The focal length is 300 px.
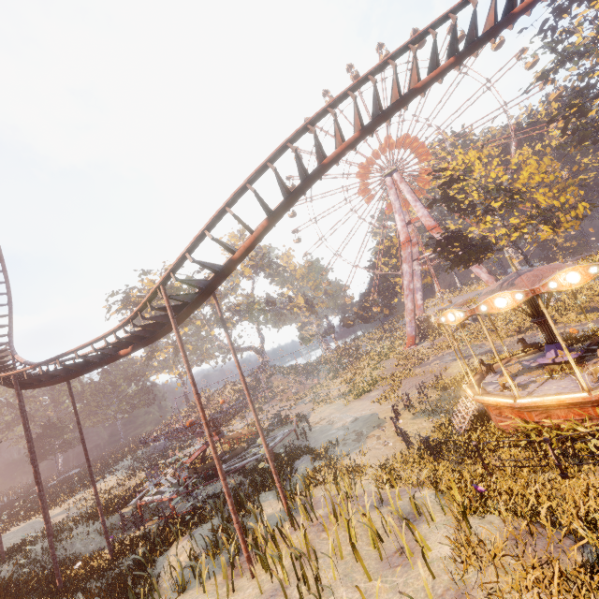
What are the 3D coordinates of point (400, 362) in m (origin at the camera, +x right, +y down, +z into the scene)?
(12.07, 7.58, 35.94)

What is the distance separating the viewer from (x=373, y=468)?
1302 centimetres

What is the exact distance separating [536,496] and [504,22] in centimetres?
1546

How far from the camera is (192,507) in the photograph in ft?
56.2

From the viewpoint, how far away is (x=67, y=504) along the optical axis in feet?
87.1

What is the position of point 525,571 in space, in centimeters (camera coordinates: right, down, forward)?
(403, 485, 534)

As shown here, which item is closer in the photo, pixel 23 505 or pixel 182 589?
pixel 182 589

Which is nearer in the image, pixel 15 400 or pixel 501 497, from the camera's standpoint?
pixel 501 497

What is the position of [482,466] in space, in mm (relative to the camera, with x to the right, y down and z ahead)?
(6467, 5905, 10586)

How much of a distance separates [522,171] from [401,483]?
3056 cm

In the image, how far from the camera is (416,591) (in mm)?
5926

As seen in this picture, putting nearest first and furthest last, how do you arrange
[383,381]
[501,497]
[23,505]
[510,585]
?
[510,585], [501,497], [383,381], [23,505]

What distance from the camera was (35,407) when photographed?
62406 mm

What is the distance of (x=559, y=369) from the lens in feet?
38.2

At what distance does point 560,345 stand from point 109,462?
1853 inches

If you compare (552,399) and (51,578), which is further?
(51,578)

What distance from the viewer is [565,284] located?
946cm

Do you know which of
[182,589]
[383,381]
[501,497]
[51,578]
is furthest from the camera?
[383,381]

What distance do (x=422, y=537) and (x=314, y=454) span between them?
1051 cm

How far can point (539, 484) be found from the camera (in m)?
8.89

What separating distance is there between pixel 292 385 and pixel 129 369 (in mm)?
43018

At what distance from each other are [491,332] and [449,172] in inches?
699

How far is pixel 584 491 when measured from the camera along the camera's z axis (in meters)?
7.79
